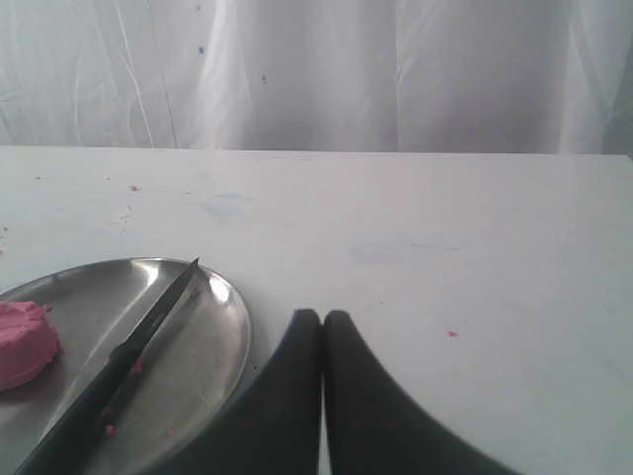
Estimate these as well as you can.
**Question:** If the gripper stays where it is, which is closer to its fingertips, the plate at (x=194, y=360) or the blade?
**Answer:** plate

**Question:** Is the pink dough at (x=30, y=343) too far for the gripper's fingertips, given they can travel 19 inches at most? Answer yes or no.
**Answer:** no

